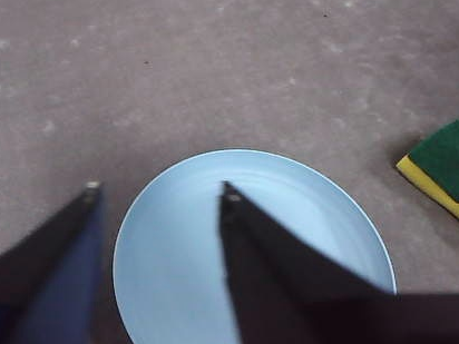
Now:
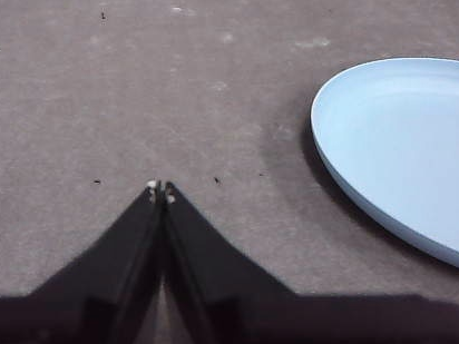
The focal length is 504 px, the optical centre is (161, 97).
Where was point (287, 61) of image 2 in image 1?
[105, 153]
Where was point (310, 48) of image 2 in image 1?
[126, 127]
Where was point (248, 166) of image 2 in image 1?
hidden
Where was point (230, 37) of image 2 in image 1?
[51, 125]
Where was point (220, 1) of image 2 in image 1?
[40, 66]
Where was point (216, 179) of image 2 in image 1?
hidden
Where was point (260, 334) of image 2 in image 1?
on the gripper
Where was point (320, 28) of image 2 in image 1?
[136, 93]
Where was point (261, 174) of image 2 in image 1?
hidden
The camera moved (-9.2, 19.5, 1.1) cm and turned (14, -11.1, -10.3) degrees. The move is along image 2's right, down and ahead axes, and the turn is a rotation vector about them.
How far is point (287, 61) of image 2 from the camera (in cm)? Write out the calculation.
Same point in image 1: (105, 153)
Lens distortion: small
Without the rotation = (105, 153) rotated by (-14, 11.1, 10.3) degrees = (181, 280)
Parallax in y = 280 − 61 = 219 px
Pixels from centre = 280 − 97 = 183 px
Depth = (focal length × move down − pixels from centre × move ahead) / parallax = (504 × 19.5 − 183 × 1.1) / 219 = (9828 − 201.3) / 219 = 9626.7 / 219 = 44.0 cm
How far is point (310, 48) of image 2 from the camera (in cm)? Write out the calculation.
Same point in image 1: (126, 127)
Lens distortion: small
Without the rotation = (126, 127) rotated by (-14, 11.1, 10.3) degrees = (208, 257)
Parallax in y = 257 − 48 = 209 px
Pixels from centre = 257 − 97 = 160 px
Depth = (focal length × move down − pixels from centre × move ahead) / parallax = (504 × 19.5 − 160 × 1.1) / 209 = (9828 − 176) / 209 = 9652 / 209 = 46.2 cm
